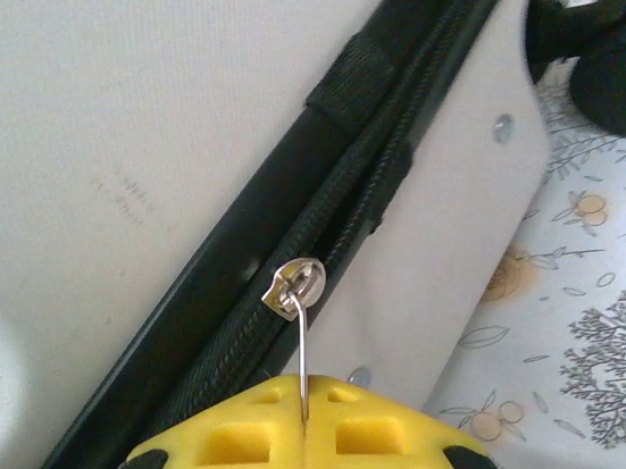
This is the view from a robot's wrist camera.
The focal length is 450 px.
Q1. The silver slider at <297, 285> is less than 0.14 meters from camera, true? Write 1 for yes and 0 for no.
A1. 1

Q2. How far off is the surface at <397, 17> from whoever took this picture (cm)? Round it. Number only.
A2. 11

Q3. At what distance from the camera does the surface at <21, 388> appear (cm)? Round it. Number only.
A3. 8

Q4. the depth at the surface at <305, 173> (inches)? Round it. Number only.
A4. 4

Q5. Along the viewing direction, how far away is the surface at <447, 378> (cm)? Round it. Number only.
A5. 19

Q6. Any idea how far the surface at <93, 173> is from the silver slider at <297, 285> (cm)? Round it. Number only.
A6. 4

